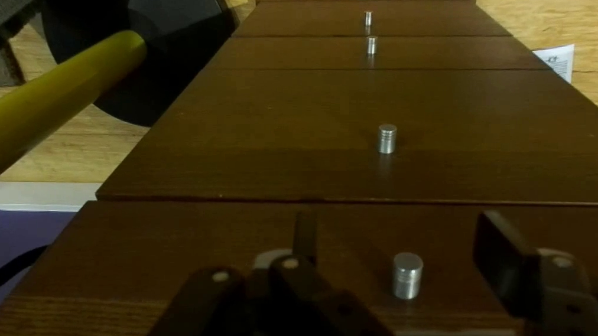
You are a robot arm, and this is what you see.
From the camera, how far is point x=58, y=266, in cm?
20.8

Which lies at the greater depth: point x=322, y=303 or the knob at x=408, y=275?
knob at x=408, y=275

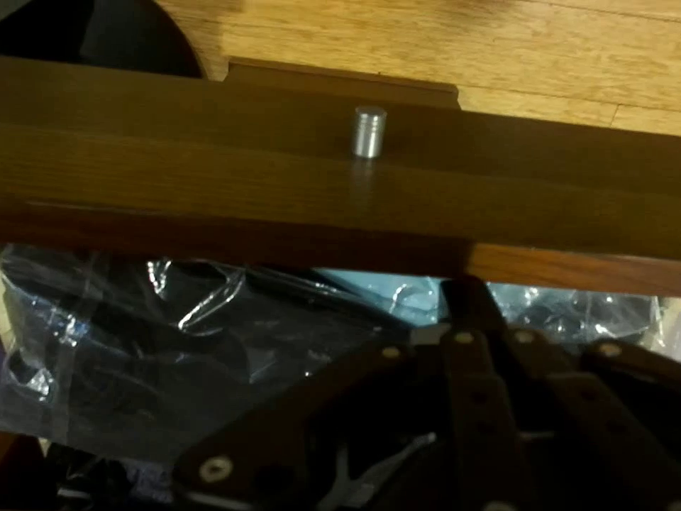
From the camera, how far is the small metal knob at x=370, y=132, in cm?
18.5

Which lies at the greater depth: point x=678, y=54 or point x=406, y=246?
point x=678, y=54

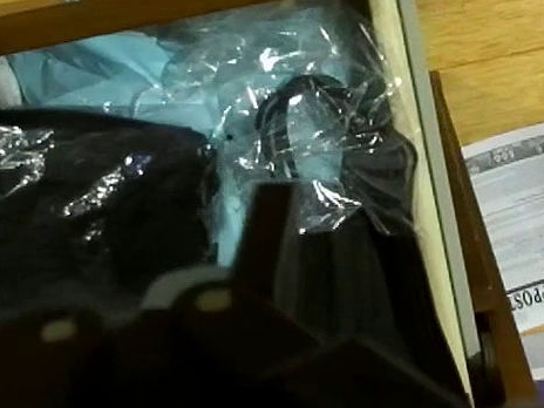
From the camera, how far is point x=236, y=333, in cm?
11.3

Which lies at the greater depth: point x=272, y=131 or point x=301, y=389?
point x=272, y=131

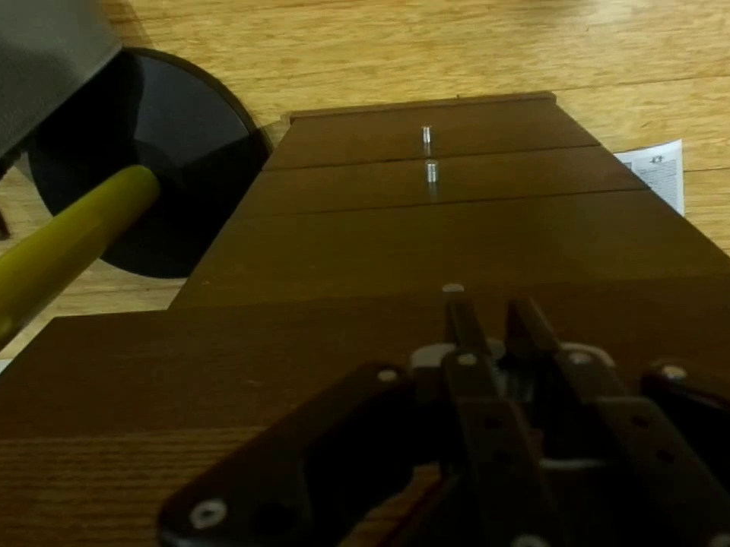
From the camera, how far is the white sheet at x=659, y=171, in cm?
82.5

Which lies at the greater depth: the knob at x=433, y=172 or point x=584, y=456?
knob at x=433, y=172

